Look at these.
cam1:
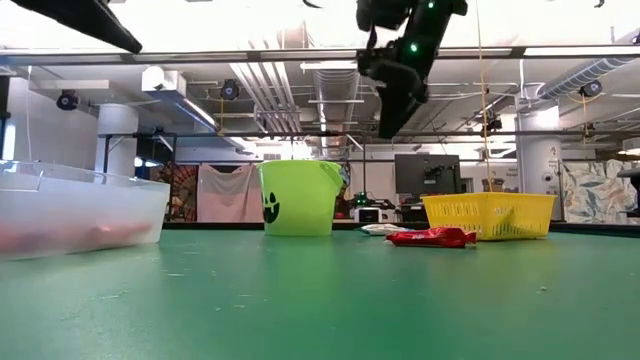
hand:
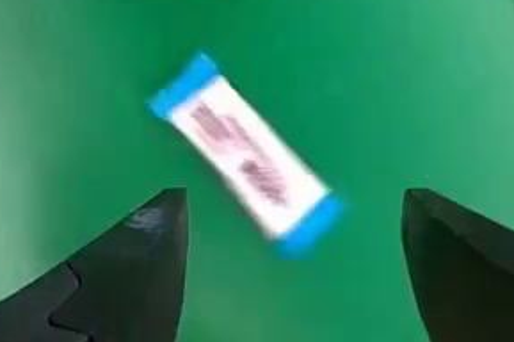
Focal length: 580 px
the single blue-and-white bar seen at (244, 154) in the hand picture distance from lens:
10.0 inches
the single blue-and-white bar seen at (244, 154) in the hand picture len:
3.9 inches
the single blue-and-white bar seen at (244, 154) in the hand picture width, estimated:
1.2 inches
